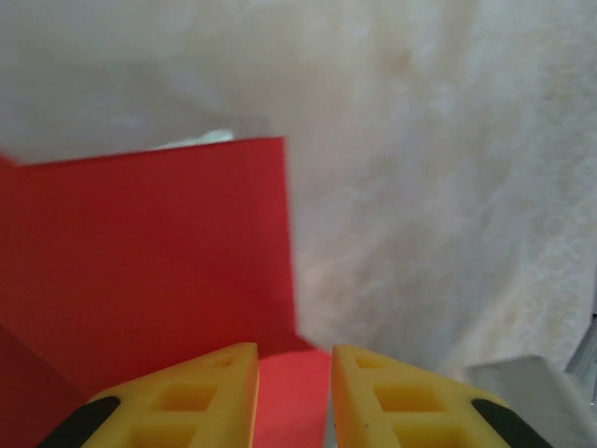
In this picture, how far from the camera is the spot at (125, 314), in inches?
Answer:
It's about 2.7 inches away.
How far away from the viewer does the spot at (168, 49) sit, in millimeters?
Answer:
Its depth is about 84 millimeters.
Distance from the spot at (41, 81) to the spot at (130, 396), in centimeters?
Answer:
About 6.1 centimeters apart.
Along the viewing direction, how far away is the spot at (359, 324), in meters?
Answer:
The spot at (359, 324) sits about 0.149 meters away.
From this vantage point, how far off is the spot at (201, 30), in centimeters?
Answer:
It's about 8.8 centimeters away.
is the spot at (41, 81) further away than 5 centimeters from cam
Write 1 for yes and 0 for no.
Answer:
1
